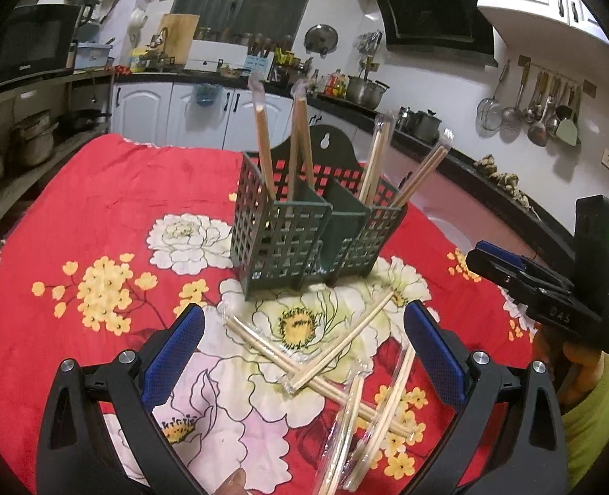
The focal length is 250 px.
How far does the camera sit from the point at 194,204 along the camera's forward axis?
32.6 centimetres

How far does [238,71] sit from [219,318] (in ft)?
6.570

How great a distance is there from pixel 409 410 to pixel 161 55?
2233mm

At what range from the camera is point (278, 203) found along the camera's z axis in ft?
0.605

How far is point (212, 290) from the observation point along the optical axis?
0.740 ft

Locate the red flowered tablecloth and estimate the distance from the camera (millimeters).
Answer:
(113,209), 260 millimeters

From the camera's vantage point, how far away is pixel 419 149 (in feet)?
1.943

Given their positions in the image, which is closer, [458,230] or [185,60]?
[458,230]

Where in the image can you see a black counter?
(479, 177)

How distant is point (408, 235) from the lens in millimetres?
442

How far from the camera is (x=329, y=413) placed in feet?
0.532

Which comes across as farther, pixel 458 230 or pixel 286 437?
pixel 458 230

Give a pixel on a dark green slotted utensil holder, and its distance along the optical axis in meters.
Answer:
(313,229), 0.222 meters

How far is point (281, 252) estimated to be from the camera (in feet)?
0.734

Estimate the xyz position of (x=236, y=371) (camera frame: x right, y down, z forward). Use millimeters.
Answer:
(-53, 97, 170)

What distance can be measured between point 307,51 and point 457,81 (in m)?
1.390

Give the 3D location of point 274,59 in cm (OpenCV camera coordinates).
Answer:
(-25.3, -159.4, 162.5)

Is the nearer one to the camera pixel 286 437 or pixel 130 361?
pixel 130 361

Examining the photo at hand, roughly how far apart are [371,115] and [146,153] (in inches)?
47.07

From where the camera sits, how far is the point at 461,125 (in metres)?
0.950
